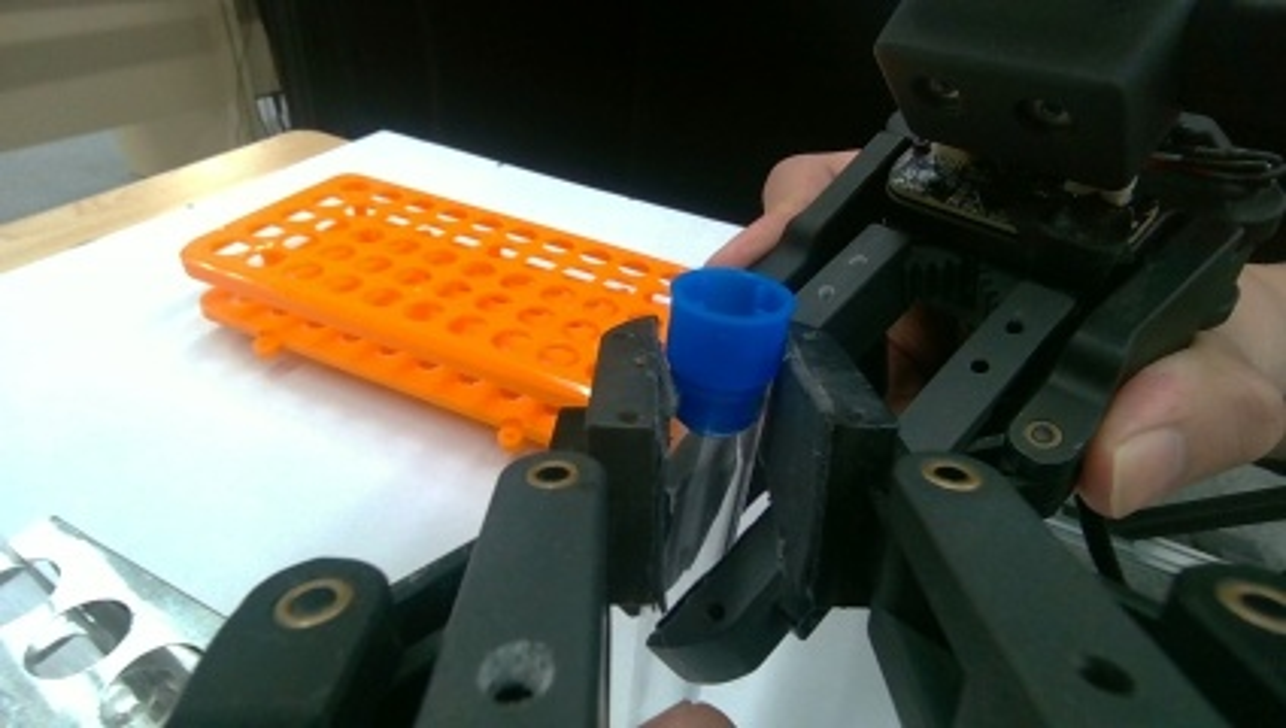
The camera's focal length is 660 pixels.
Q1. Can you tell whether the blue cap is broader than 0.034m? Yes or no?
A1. No

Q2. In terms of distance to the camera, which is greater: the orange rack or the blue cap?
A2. It would be the orange rack.

